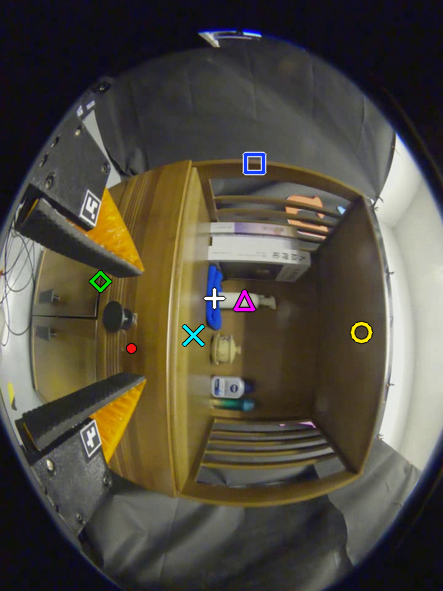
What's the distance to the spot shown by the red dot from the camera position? ~22.6 centimeters
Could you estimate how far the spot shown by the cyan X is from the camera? ~33.2 centimeters
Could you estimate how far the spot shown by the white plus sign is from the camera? ~51.1 centimeters
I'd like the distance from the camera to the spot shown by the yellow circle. ~30.5 centimeters
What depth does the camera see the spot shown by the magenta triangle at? ~58.3 centimeters
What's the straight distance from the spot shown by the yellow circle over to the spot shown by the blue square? ~40.2 centimeters
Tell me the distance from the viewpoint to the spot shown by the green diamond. ~25.6 centimeters
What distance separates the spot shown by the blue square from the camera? ~29.3 centimeters
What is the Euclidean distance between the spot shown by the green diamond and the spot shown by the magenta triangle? ~44.2 centimeters
